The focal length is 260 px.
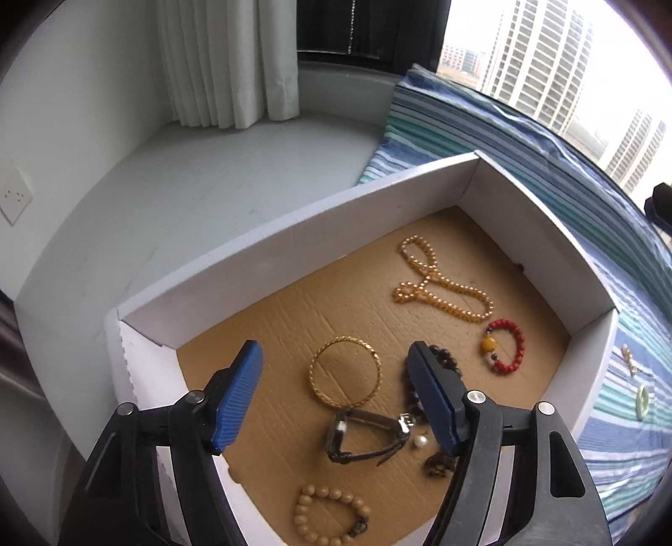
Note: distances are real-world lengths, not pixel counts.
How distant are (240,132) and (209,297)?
1.463 feet

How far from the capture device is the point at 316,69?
1.493 feet

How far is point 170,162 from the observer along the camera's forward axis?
432 millimetres

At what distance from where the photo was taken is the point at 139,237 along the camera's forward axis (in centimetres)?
32.4

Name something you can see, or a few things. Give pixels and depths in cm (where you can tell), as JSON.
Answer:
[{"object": "tan bead bracelet", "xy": [330, 517]}, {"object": "white curtain", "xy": [227, 63]}, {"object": "gold bead necklace", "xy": [441, 279]}, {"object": "white box", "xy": [294, 235], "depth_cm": 22.0}, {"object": "blue striped cloth", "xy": [546, 168]}, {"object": "gold bangle", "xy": [345, 371]}]

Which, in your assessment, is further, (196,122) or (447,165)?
(196,122)

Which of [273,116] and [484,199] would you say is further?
[273,116]

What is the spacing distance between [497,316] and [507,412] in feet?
0.850

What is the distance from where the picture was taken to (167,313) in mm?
189

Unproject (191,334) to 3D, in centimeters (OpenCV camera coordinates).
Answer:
(-14.9, 5.9, 23.9)

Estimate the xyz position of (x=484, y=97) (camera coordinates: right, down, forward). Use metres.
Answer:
(0.345, -0.415, 0.412)

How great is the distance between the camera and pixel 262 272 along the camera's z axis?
0.774 feet

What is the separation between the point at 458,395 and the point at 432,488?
20.3cm

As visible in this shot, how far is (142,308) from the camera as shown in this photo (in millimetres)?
163

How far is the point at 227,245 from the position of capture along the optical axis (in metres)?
0.192

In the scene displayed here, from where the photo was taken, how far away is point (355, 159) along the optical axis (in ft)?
1.424

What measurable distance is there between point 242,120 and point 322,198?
1.013 feet

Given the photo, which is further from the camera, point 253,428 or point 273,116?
point 273,116
